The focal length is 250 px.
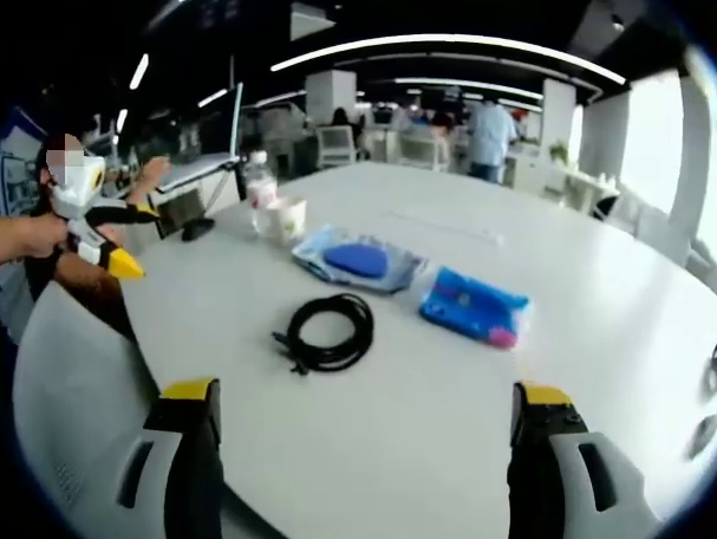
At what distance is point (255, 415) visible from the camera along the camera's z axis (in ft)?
0.642

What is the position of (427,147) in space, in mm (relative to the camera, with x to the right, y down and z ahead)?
(692, -1248, 2271)

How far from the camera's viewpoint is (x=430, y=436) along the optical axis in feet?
0.585

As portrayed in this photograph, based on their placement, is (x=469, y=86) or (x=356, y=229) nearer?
(x=356, y=229)

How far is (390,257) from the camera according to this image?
407mm

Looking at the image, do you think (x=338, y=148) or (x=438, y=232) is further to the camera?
(x=338, y=148)

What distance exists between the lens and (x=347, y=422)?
0.195m

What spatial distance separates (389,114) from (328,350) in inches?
149.86

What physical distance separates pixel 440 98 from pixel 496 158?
1.307 metres

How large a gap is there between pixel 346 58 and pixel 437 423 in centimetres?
602.4

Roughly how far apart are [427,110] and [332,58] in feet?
9.622

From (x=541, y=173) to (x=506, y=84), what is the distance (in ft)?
10.436

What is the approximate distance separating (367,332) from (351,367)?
1.79 inches

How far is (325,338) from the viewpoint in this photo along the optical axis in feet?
0.919

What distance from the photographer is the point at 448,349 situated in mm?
261

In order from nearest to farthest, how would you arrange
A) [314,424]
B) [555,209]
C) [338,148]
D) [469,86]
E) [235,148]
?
[314,424], [235,148], [555,209], [338,148], [469,86]

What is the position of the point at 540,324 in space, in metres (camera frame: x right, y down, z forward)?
(0.254, 0.076, 0.277)

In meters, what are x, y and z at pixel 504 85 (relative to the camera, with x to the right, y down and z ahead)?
(3.037, -3.875, 3.502)

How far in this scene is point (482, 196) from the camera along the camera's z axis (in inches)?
28.78

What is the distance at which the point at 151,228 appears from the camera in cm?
130.3

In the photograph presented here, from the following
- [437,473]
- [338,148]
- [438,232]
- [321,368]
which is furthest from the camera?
[338,148]

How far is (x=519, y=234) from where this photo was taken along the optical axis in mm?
506

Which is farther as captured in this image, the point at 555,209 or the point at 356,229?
the point at 555,209
